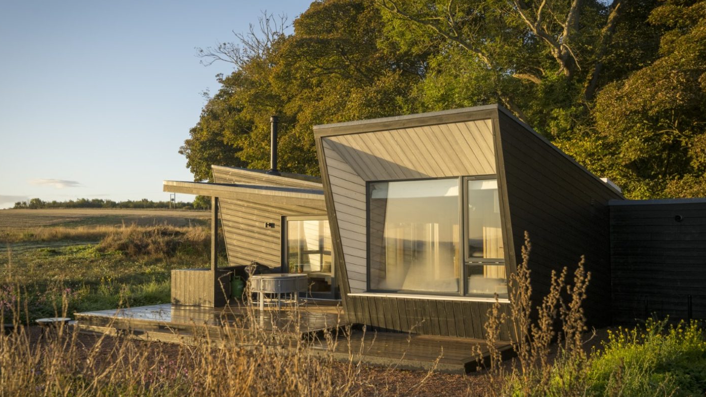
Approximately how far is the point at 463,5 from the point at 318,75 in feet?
18.7

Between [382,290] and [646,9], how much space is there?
1487cm

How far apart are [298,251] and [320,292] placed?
84 centimetres

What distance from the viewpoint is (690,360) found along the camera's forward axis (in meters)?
6.22

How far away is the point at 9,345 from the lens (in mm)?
3392

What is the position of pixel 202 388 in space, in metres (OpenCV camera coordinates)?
(-0.70, 0.88, 3.06)

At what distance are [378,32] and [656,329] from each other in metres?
15.4

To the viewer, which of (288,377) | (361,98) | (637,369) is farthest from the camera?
(361,98)

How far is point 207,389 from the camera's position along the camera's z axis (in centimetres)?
291

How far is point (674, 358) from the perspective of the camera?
5936 millimetres

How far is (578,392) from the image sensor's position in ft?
10.2

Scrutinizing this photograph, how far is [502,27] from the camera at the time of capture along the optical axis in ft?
62.3

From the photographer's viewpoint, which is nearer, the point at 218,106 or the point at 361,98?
the point at 361,98

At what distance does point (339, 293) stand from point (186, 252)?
12463 mm

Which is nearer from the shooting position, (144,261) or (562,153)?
(562,153)

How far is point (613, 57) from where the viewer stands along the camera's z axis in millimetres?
17270

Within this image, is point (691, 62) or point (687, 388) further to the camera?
point (691, 62)

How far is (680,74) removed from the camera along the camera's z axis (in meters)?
14.3

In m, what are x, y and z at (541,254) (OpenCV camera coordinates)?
(2.24, 0.67, 7.81)

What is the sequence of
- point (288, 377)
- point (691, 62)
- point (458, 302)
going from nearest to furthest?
point (288, 377) < point (458, 302) < point (691, 62)

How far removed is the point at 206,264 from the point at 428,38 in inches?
371

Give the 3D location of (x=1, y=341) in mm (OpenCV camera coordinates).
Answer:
(-1698, 693, 3185)

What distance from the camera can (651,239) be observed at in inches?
386
